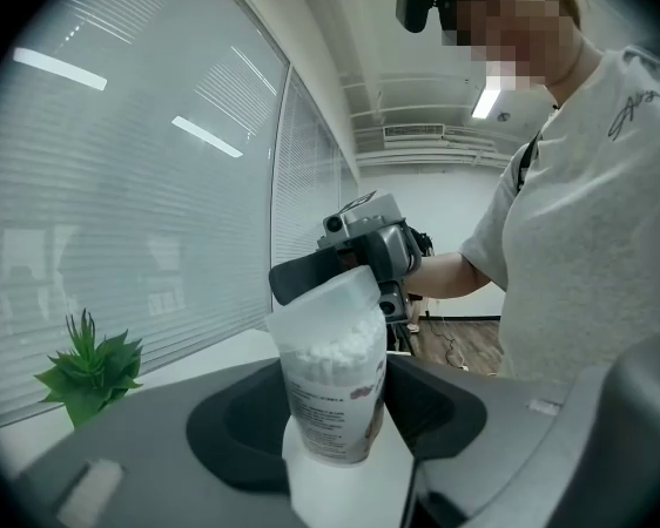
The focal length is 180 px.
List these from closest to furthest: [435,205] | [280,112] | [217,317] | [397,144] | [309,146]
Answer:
[217,317]
[280,112]
[309,146]
[397,144]
[435,205]

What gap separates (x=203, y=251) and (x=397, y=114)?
128.14 inches

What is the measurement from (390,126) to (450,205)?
1.619 metres

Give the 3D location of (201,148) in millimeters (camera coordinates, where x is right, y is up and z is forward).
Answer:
(-411, 367, 444)

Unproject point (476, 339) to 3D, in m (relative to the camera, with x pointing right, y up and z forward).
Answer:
(1.992, -1.036, 1.861)

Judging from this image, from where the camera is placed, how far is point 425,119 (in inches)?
86.28

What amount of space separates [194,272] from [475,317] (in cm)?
373.9

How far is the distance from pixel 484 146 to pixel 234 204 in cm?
343.7

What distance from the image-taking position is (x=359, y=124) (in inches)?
98.33

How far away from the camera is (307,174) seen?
112.9cm

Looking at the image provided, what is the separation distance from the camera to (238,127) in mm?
568

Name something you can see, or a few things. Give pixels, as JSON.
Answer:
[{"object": "plant", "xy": [83, 376]}]

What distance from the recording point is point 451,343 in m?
1.857

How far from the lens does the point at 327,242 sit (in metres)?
0.209

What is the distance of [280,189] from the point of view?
0.856 metres

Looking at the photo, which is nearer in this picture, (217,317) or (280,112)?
(217,317)

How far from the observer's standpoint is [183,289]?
0.430 metres
